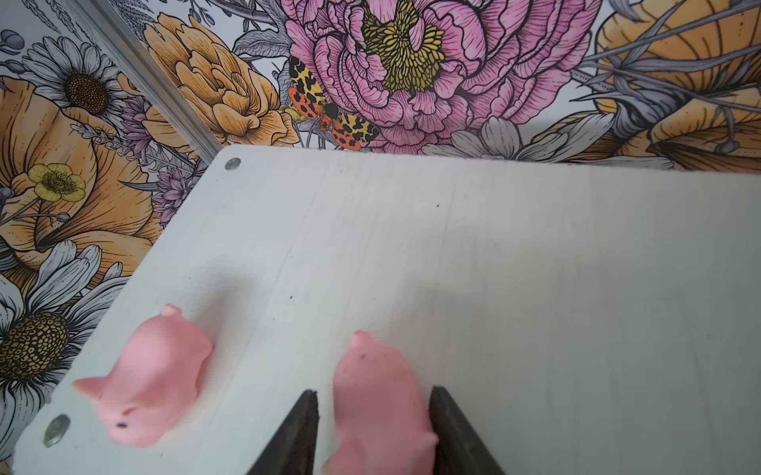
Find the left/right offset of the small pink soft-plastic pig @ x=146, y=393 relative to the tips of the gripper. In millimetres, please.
Left 82 millimetres
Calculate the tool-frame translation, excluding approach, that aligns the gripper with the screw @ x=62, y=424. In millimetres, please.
Left 145 millimetres and down 36 millimetres
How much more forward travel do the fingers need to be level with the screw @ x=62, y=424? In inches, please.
0.7 inches
